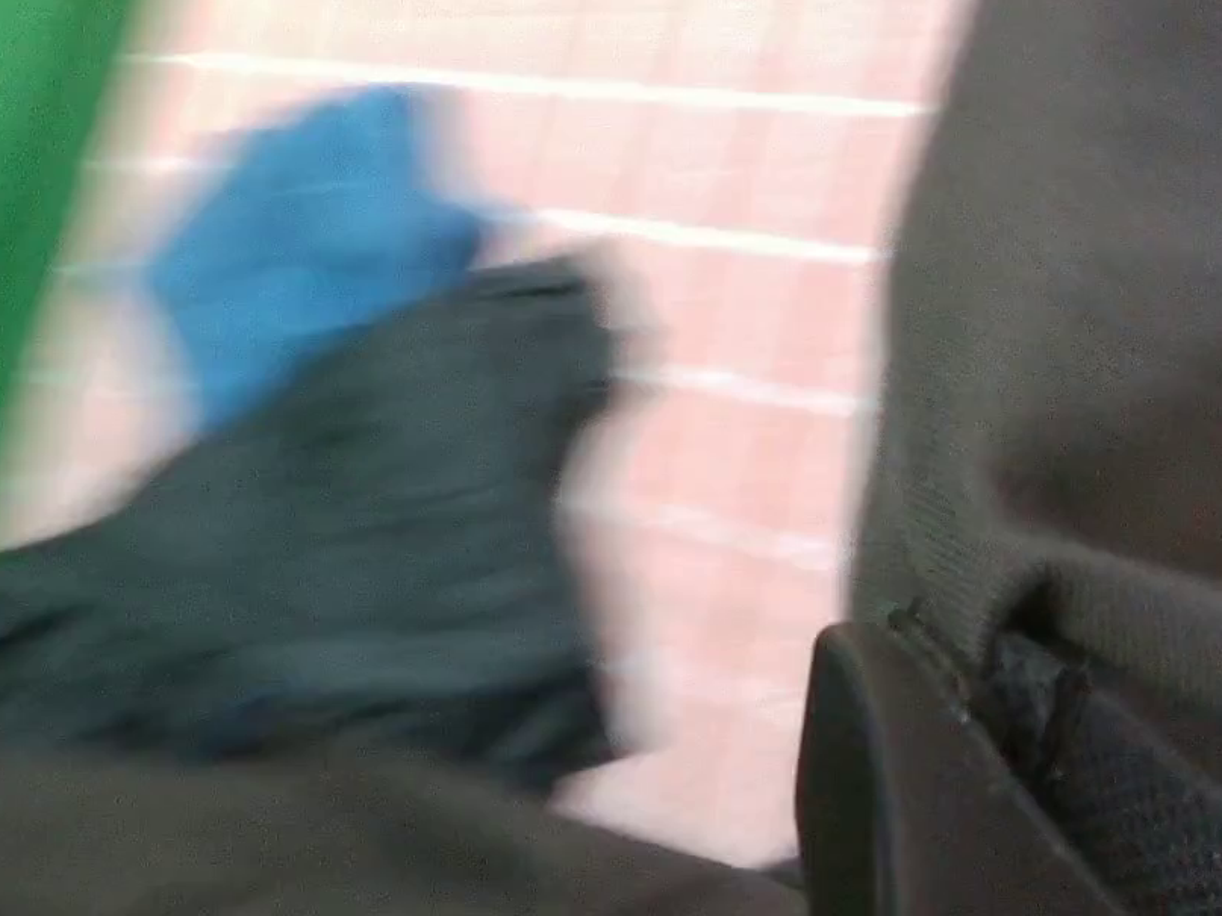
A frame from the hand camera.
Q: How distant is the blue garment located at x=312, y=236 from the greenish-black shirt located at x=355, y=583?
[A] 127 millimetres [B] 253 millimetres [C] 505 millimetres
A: A
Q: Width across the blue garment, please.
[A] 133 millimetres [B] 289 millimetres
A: A
